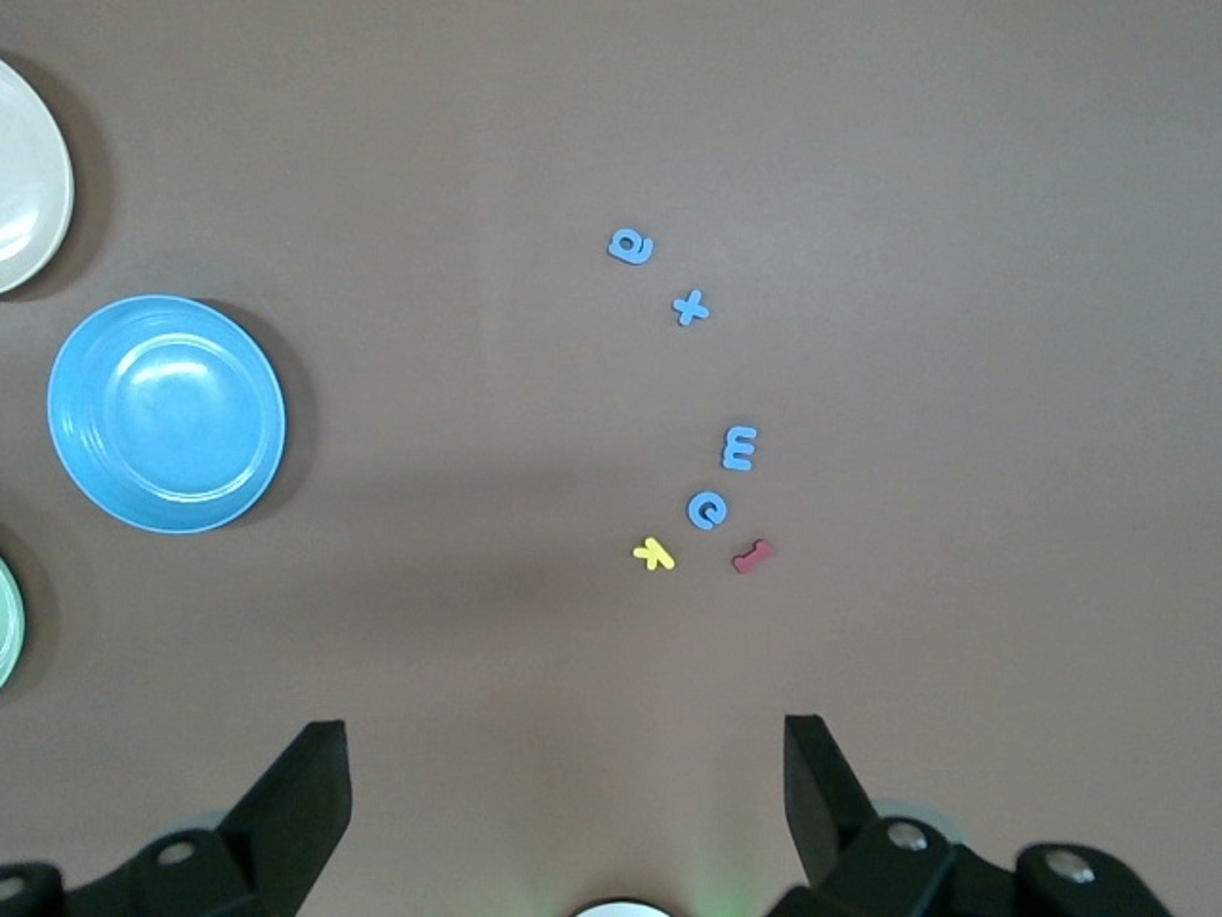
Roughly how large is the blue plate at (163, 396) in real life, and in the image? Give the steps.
Actual size: about 19.7 cm
Edges: (79, 327), (253, 501)
Size in the image = sqrt((253 - 79)^2 + (501 - 327)^2) = 246 px
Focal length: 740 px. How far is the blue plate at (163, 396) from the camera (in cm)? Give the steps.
Distance from the camera = focal length * actual size / size in the image = 740 * 19.7 / 246 = 59.3 cm
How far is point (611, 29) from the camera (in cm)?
57.5
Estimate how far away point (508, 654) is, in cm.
66.3
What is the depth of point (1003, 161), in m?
0.58
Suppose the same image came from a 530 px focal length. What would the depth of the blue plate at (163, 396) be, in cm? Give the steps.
Distance from the camera = focal length * actual size / size in the image = 530 * 19.7 / 246 = 42.4 cm
